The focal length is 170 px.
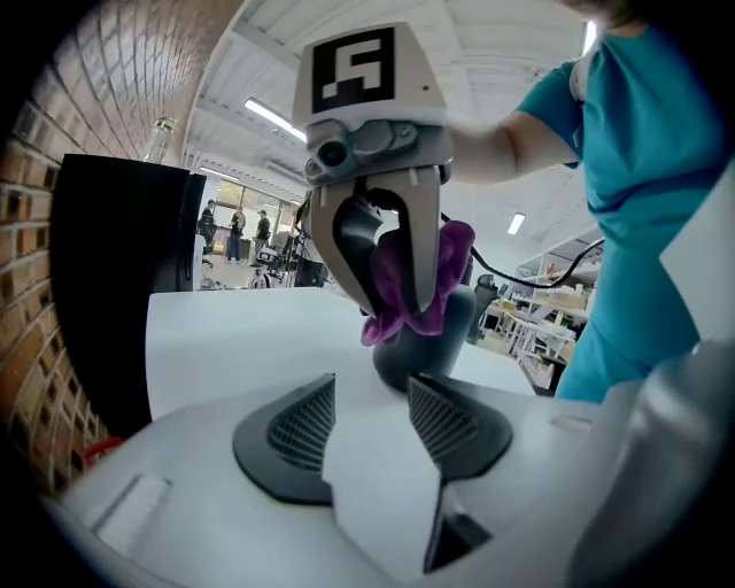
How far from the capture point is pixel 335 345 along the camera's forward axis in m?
0.338

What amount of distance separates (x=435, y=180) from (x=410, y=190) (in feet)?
0.062

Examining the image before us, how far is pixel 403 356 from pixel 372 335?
0.117 meters

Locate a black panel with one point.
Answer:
(116, 264)

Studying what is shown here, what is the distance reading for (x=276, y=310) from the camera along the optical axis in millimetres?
413

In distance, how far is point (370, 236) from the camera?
0.150m

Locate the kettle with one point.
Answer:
[424, 350]

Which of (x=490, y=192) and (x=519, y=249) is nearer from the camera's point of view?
(x=490, y=192)

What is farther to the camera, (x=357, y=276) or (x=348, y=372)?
(x=348, y=372)

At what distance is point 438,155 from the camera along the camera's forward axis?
0.323ft

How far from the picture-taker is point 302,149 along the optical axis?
2731 millimetres

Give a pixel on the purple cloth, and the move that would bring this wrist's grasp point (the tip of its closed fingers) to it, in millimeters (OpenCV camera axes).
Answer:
(451, 267), offset (52, -72, 10)

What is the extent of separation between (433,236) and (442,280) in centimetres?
3.3

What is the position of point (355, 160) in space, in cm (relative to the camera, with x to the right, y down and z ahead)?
(-1.1, -9.8, 11.0)

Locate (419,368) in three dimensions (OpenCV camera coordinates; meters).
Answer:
(0.070, 0.106, 0.227)

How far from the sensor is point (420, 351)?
221mm

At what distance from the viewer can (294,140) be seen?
8.015 ft

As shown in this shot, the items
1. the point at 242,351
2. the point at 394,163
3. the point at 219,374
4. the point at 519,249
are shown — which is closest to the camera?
the point at 394,163

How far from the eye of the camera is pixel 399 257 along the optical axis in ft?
0.403

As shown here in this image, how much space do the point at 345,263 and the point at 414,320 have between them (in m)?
0.068
